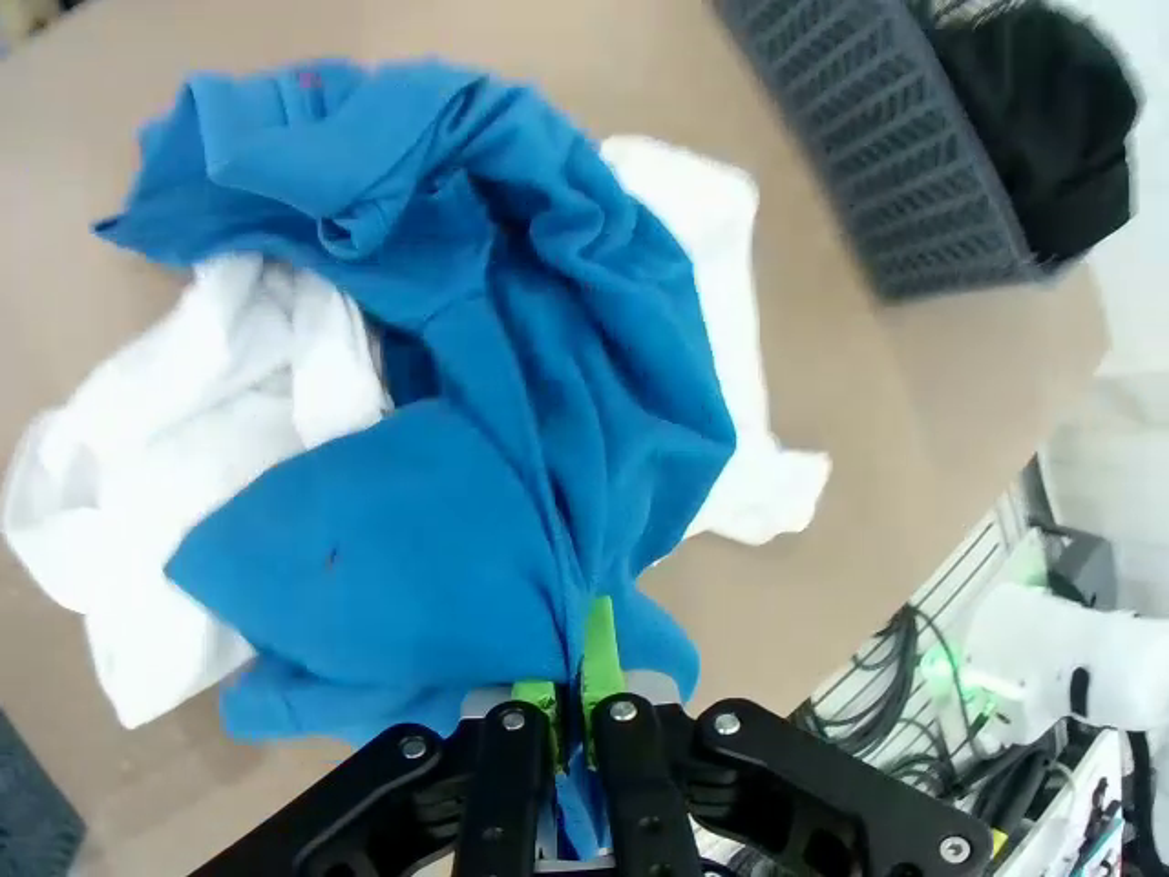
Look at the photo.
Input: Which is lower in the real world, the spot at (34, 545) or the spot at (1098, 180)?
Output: Of the spot at (34, 545) and the spot at (1098, 180), the spot at (34, 545) is lower.
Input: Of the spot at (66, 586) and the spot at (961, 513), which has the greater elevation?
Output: Of the spot at (66, 586) and the spot at (961, 513), the spot at (66, 586) is higher.
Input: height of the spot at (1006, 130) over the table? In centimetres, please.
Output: Relative to the table, the height of the spot at (1006, 130) is 14.0cm.
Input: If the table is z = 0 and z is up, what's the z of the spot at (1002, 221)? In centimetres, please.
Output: The spot at (1002, 221) is 12.2cm above the table.
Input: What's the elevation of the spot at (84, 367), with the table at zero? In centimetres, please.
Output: The spot at (84, 367) is 0.0cm above the table.
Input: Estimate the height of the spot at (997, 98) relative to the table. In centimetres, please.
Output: The spot at (997, 98) is 14.2cm above the table.
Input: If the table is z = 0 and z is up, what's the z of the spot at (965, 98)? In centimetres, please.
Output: Measured up from the table, the spot at (965, 98) is at 13.0cm.
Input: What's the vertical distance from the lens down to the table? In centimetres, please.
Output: The lens's height over the table is 32.3cm.
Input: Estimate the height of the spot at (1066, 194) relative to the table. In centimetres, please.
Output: Relative to the table, the height of the spot at (1066, 194) is 14.3cm.
